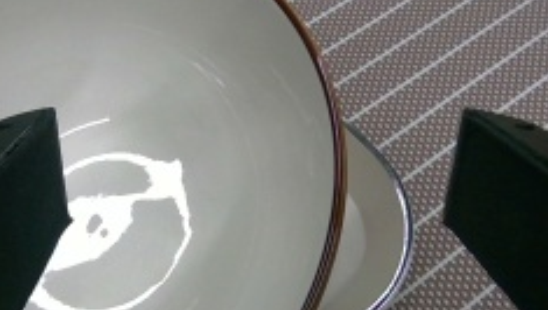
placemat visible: yes
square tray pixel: square tray not found
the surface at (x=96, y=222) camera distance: 15cm
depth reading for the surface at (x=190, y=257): 14cm
